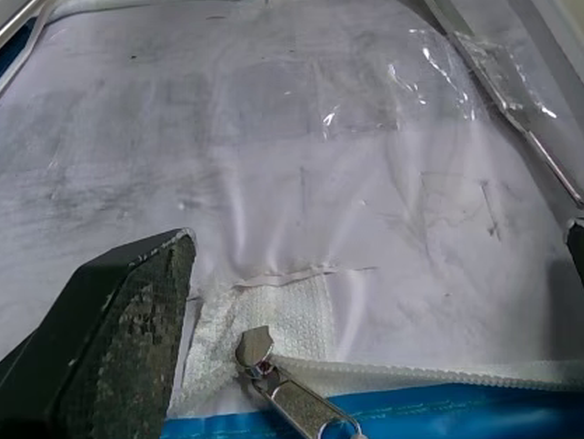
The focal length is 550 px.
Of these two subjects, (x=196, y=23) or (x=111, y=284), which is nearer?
(x=111, y=284)

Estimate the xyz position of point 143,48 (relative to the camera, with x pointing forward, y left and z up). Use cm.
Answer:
(16.7, 4.5, 5.2)

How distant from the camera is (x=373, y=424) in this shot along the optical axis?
86 millimetres

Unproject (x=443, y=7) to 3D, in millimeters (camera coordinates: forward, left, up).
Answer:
(164, -47, 66)

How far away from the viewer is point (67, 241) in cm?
11.6

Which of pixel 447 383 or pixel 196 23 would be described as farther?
pixel 196 23

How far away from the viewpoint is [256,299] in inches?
4.00

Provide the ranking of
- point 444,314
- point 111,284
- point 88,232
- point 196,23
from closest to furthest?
point 111,284
point 444,314
point 88,232
point 196,23

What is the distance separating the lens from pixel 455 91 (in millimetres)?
135

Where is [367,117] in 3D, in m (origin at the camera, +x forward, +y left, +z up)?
(0.132, -0.018, 0.025)

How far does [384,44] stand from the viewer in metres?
0.15

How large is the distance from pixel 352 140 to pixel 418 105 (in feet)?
0.07

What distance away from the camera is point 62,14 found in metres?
0.19

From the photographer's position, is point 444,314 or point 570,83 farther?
point 570,83

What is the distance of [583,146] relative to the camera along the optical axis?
0.389 feet

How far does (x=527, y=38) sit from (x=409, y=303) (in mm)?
96

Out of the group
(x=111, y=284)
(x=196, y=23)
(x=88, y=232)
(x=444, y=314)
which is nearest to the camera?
(x=111, y=284)

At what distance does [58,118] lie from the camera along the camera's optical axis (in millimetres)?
146

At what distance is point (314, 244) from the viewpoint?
0.355ft

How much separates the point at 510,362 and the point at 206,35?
130 millimetres

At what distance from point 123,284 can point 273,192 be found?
0.05 meters
